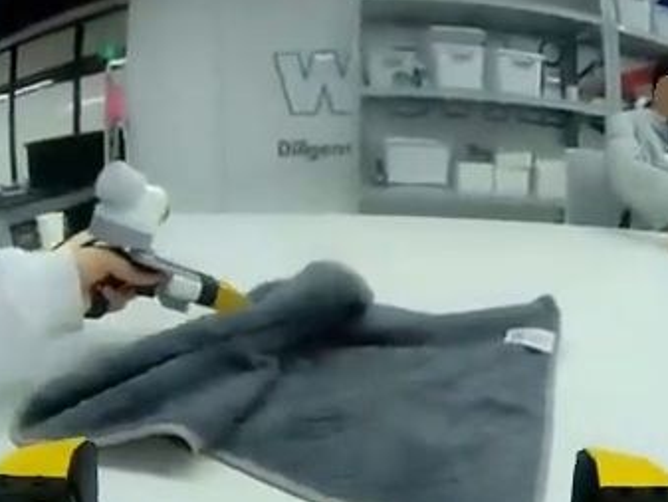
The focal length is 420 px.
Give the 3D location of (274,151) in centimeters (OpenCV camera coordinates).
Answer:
(-40.8, -68.7, 282.5)

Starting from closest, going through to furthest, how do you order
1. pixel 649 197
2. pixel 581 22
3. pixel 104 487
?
pixel 104 487 < pixel 649 197 < pixel 581 22

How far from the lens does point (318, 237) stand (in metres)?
0.943

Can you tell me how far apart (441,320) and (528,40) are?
2.843 metres

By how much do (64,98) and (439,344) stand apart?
423.6 cm

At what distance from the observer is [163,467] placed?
24.5 centimetres

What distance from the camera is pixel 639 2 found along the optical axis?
1782 mm

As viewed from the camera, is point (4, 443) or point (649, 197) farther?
point (649, 197)

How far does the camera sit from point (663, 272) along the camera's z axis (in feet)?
2.215

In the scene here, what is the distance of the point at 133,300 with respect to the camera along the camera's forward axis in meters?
0.547

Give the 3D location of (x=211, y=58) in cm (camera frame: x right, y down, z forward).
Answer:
(-82.8, -131.7, 255.6)

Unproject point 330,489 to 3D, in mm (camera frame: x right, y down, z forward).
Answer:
(-2, 149, 233)

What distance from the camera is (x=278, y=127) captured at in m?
2.783

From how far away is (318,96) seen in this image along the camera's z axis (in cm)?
271.6

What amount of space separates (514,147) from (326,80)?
4.525 ft

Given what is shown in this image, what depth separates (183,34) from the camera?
2511mm

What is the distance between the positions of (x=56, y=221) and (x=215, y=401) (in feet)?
2.590

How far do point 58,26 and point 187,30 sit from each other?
1876 mm

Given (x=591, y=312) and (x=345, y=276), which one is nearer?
(x=345, y=276)

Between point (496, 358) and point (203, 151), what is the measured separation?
2688mm

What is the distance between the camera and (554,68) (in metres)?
2.480

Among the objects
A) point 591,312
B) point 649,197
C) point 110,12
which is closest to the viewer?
point 591,312

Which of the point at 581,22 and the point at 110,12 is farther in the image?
the point at 110,12
